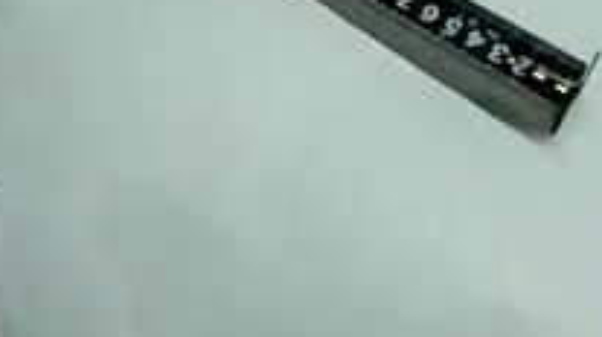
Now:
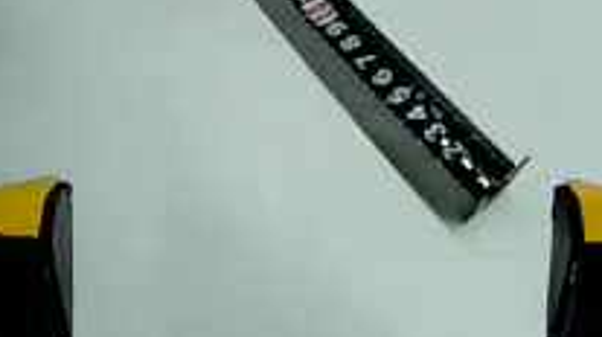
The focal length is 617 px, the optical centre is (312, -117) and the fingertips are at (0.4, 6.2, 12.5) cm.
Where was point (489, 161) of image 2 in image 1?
[560, 67]
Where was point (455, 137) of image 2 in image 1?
[519, 53]
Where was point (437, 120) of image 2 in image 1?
[497, 41]
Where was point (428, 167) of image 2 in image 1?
[502, 88]
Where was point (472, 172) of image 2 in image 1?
[548, 82]
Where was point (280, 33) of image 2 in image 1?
out of view
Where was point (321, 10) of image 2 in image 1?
out of view
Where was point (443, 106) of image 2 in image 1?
[499, 26]
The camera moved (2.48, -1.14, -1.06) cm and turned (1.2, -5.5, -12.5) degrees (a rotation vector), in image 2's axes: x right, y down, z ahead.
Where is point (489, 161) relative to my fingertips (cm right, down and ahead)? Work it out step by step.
Match in image 1: (560, 67)
Lens distortion: large, but it has little effect on this depth
Corrected for the turn = (560, 67) rotated by (-1.2, 5.5, 12.5) degrees = (583, 148)
Disparity in x = 583 − 489 = 94 px
Pixels from centre = 583 − 312 = 271 px
Depth = (focal length × move right − pixels from centre × move ahead) ÷ disparity = (617 × 2.48 − 271 × (-1.06)) ÷ 94 = (1530.16 − (-287.26)) ÷ 94 = 1817.42 ÷ 94 = 19.3 cm
Right of the camera ≈ 6.2 cm
Down from the camera ≈ 9.7 cm
From the fingertips = (right, down, depth) − fingertips = (6.2, 9.7, 19.3) − (0.4, 6.2, 12.5) = (5.8, 3.5, 6.8) cm
Between the fingers? no
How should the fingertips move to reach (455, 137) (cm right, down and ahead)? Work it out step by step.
Match in image 1: (519, 53)
Lens distortion: large, but it has little effect on this depth
Corrected for the turn = (519, 53) rotated by (-1.2, 5.5, 12.5) degrees = (543, 122)
Disparity in x = 543 − 455 = 88 px
Pixels from centre = 543 − 312 = 231 px
Depth = (focal length × move right − pixels from centre × move ahead) ÷ disparity = (617 × 2.48 − 231 × (-1.06)) ÷ 88 = (1530.16 − (-244.86)) ÷ 88 = 1775.02 ÷ 88 = 20.2 cm
Right of the camera ≈ 5.1 cm
Down from the camera ≈ 9.0 cm
From the fingertips = (right, down, depth) − fingertips = (5.1, 9.0, 20.2) − (0.4, 6.2, 12.5) = (4.7, 2.8, 7.7) cm
Between the fingers? no
